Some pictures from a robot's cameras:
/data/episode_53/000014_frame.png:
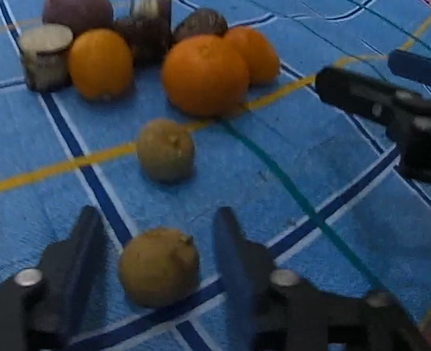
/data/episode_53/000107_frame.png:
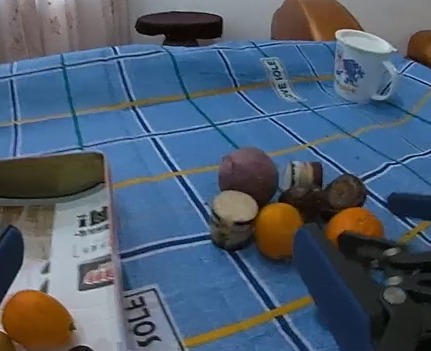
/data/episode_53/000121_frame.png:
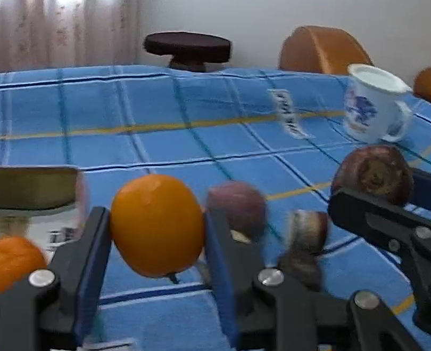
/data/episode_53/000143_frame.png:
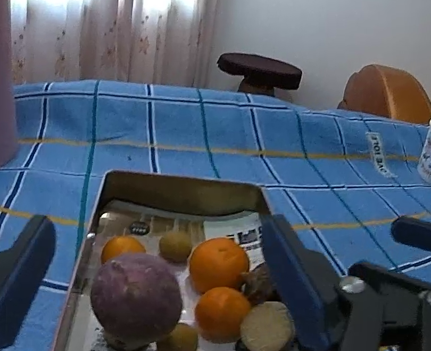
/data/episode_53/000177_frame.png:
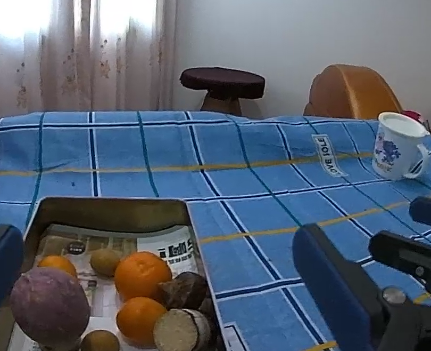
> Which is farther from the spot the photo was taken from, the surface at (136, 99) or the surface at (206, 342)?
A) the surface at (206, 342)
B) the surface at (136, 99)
B
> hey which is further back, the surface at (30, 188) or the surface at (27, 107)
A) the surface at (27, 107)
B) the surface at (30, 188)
A
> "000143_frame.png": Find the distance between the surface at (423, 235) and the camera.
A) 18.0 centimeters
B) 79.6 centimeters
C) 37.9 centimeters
A
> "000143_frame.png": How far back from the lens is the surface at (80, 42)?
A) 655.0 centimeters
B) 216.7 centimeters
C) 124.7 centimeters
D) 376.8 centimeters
C
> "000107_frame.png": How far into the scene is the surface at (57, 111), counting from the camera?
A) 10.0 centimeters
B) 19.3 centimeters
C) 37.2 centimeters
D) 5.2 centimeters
C
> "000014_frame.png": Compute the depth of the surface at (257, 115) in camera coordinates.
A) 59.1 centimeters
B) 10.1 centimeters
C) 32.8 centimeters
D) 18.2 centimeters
D
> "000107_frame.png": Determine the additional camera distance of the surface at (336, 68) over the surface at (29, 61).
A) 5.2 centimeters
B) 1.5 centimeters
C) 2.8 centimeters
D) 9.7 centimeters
D
